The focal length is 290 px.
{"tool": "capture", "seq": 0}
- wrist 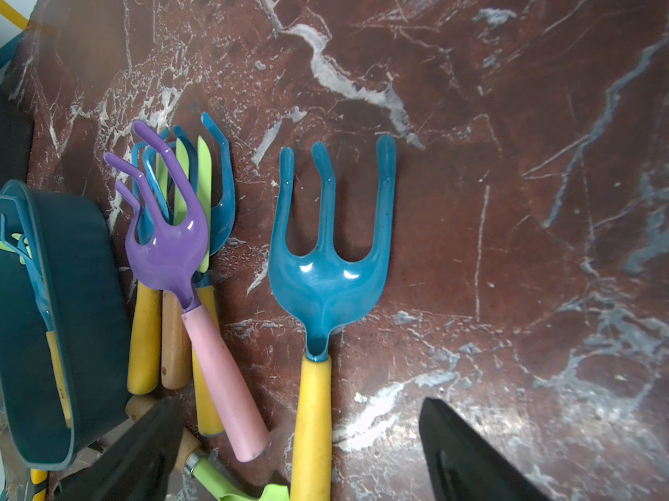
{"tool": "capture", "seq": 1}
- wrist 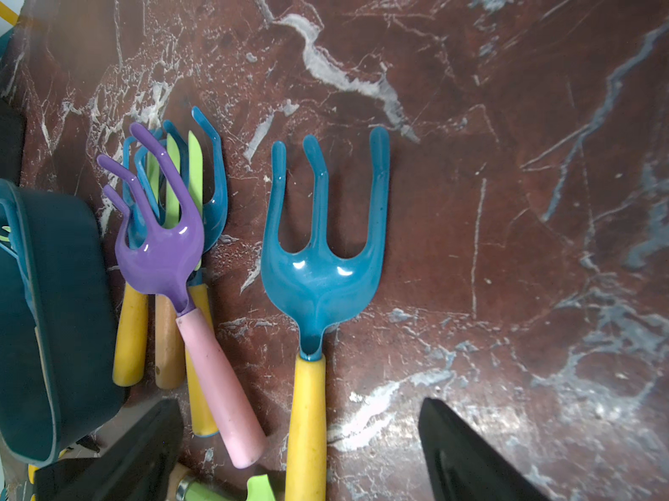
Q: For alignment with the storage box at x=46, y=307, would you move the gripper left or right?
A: left
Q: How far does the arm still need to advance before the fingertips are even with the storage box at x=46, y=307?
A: 13.1 cm
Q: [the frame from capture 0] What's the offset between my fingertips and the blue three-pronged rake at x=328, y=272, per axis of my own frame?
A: right by 1.6 cm, up by 0.3 cm, forward by 8.0 cm
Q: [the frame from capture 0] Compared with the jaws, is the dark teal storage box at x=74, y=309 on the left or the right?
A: left
